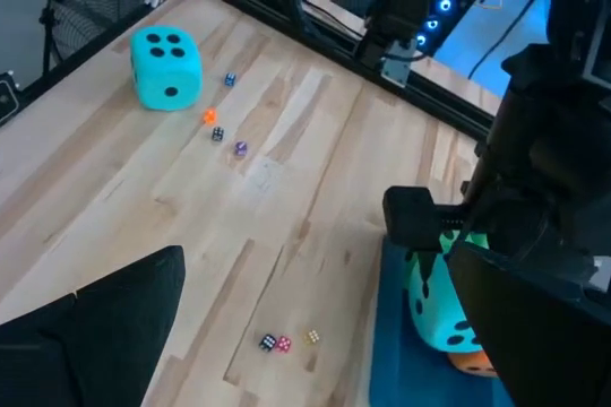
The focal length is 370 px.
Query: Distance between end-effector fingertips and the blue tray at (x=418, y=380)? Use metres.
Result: About 0.400 metres
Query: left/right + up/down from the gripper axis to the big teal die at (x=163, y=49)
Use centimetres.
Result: Left by 17.3 centimetres, up by 7.3 centimetres
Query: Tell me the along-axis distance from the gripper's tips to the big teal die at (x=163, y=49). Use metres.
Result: About 0.403 metres
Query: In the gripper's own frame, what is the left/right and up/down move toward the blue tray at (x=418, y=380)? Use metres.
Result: Right by 0.138 metres, down by 0.294 metres
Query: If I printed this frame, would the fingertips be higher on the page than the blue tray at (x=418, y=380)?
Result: Yes
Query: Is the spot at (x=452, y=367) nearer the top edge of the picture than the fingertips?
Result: No
